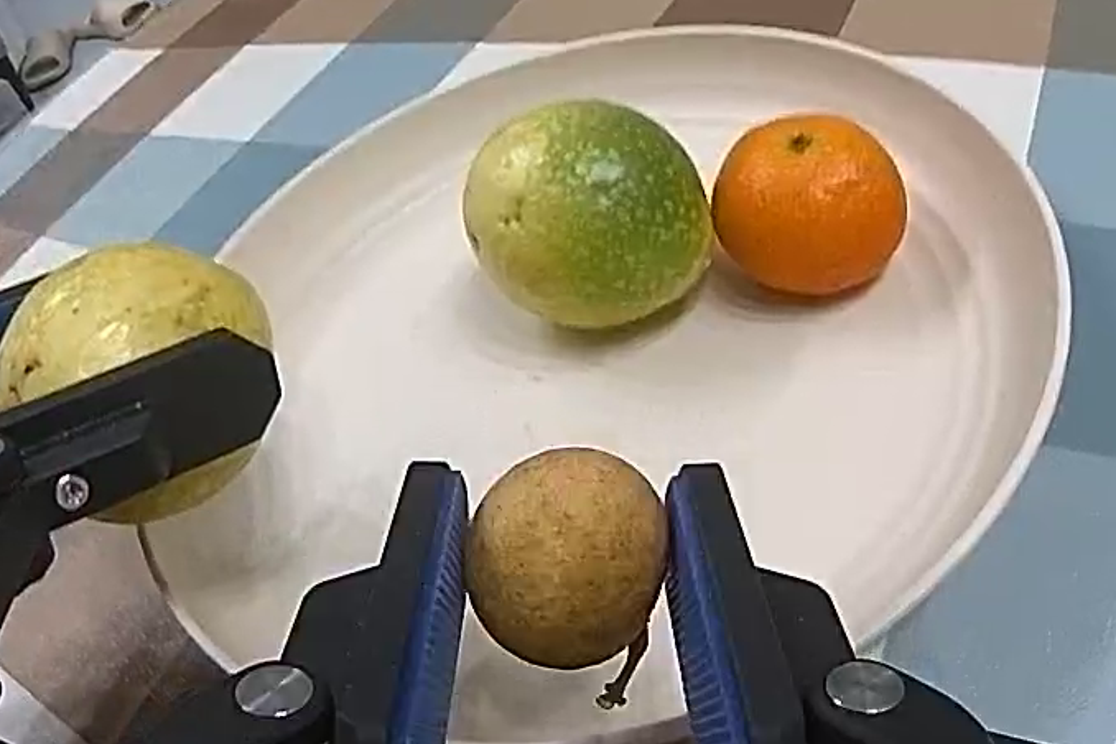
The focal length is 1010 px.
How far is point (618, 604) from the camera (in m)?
0.109
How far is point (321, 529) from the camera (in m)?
0.204
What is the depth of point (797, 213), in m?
0.196
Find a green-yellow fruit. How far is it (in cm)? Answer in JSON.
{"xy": [585, 214], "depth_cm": 19.5}
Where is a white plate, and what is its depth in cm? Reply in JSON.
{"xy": [976, 170], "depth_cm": 20.2}
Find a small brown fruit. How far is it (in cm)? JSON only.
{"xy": [568, 560], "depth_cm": 10.8}
